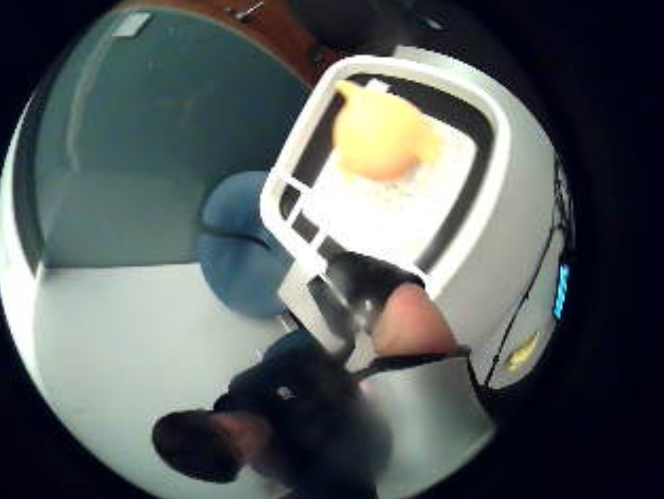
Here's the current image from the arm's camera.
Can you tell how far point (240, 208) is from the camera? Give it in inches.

35

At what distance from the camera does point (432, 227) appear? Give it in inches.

10

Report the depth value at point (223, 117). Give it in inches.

22

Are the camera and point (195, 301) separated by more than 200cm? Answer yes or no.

No.

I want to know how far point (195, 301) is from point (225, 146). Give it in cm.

111

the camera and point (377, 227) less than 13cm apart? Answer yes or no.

No.

